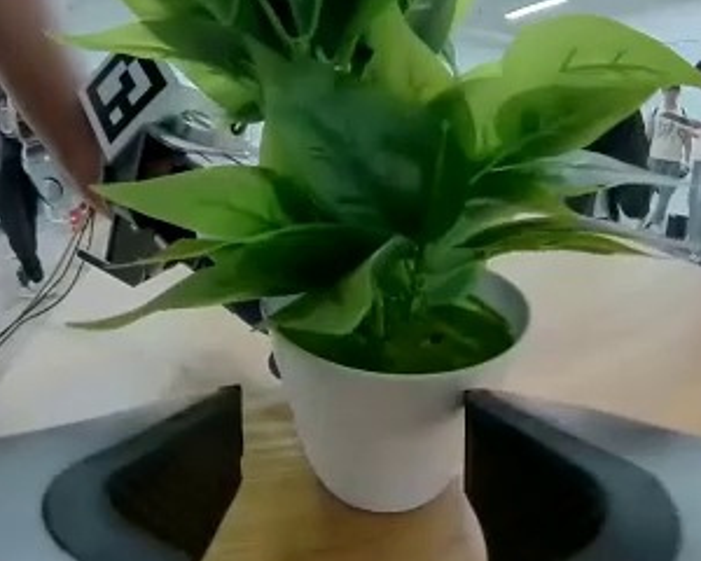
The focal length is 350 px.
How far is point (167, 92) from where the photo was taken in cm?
18.0

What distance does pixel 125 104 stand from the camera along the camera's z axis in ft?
0.618

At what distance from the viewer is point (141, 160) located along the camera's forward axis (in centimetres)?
19.5

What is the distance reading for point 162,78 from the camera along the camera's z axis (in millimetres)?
179

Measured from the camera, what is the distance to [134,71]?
0.600 ft
